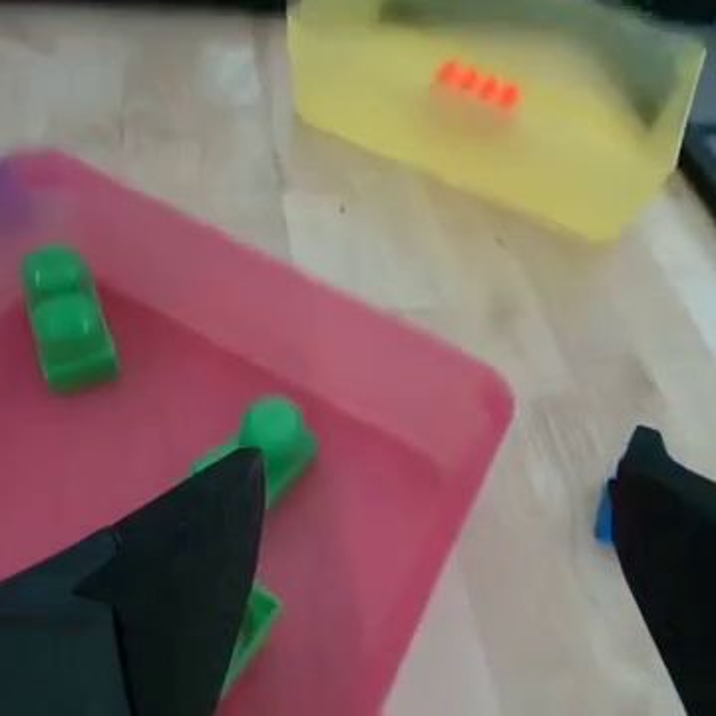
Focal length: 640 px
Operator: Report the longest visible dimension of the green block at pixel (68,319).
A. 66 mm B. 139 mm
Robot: A
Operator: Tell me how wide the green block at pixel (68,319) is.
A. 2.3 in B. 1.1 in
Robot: B
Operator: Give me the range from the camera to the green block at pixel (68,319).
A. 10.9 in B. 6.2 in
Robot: A
